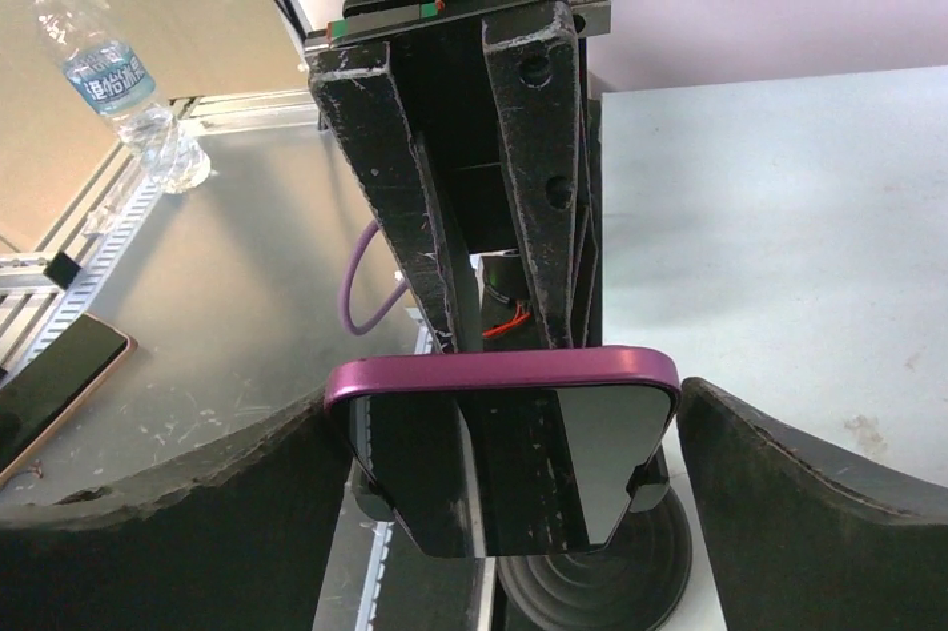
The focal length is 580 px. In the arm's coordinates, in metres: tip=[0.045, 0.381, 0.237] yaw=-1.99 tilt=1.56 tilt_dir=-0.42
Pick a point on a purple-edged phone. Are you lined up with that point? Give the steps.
Purple-edged phone: pixel (502, 439)
Where the gripper would land if it went straight down: (580, 597)
Error right in the image ≈ 0.001 m
Error up in the image ≈ -0.024 m, ignoring height (the point only appears above the landing spot because of the viewpoint)
Image right, in the arm's axes = (cos(yaw), sin(yaw)) = (cos(-1.99), sin(-1.99)) = (-0.407, -0.913)
Image up, in the arm's axes = (-sin(yaw), cos(yaw)) = (0.913, -0.407)
Move = error right × image right + error up × image up = 0.001 × (-0.407, -0.913) + (-0.024) × (0.913, -0.407) = (-0.022, 0.009) m
Target = tip + move = (0.045, 0.381) + (-0.022, 0.009) = (0.023, 0.390) m
Distance to move = √((-0.022)² + 0.009²) = 0.024 m
Lined up (within 0.02 m)? 0.024 ≥ 0.02, so no
